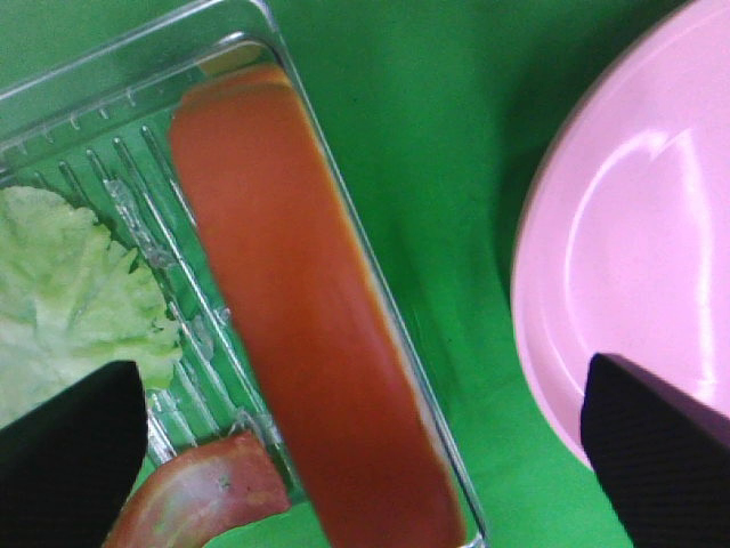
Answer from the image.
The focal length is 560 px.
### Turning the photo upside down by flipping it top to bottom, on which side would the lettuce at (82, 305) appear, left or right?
left

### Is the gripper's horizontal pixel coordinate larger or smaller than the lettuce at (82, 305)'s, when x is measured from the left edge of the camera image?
larger

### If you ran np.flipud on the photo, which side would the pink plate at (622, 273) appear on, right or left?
right

